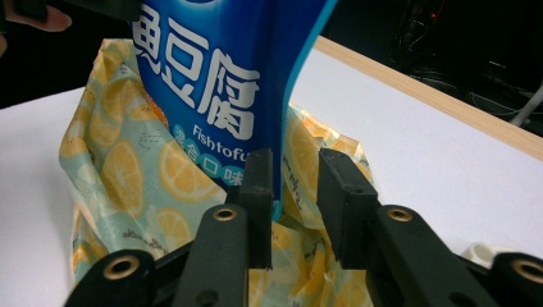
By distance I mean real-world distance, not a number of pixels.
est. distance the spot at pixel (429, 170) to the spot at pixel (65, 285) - 33.9 cm
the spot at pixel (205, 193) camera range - 14.5 cm
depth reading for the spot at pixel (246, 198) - 7.3 cm
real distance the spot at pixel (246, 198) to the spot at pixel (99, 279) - 3.5 cm
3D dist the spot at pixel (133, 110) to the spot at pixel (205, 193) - 9.1 cm
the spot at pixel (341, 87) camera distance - 40.7 cm
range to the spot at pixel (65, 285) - 19.8 cm
